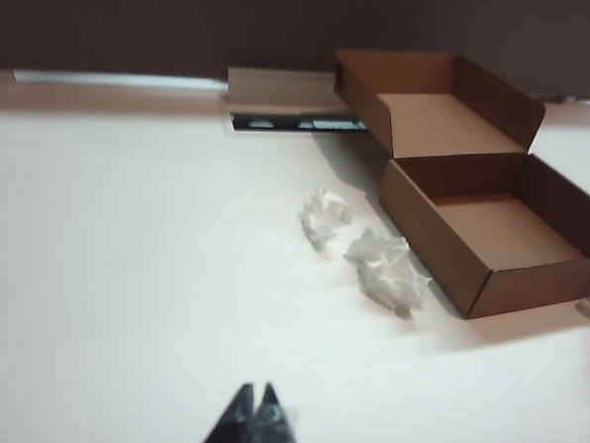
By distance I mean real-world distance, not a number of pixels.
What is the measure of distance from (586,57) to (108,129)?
835mm

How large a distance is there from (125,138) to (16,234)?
0.665 feet

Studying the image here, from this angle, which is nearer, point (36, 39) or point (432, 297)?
point (432, 297)

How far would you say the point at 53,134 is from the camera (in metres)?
0.563

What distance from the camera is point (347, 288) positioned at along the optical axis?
418 mm

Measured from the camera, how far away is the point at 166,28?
0.652 metres

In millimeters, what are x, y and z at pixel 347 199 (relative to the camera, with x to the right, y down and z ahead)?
(63, -26, 535)

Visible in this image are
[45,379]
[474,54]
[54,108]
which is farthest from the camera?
[474,54]

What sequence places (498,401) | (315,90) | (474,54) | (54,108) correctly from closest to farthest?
(498,401) → (54,108) → (315,90) → (474,54)

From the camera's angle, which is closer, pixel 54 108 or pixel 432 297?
pixel 432 297

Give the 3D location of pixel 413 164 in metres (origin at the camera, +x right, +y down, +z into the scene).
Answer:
(0.137, -0.067, 0.518)

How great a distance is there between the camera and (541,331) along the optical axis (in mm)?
408

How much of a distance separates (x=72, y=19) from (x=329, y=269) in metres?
0.504

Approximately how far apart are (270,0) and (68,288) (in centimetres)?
48.7

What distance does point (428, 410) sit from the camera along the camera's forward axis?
331 mm

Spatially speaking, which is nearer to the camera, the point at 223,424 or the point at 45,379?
the point at 223,424

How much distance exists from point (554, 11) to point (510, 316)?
1.938 feet

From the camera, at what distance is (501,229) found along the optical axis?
522mm

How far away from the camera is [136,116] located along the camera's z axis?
2.064 ft

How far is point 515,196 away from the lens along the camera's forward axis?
0.586 meters

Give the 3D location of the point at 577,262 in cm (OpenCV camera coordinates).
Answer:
(25.2, 3.6, 39.9)

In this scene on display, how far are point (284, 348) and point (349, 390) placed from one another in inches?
2.35

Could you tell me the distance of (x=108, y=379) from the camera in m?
0.320
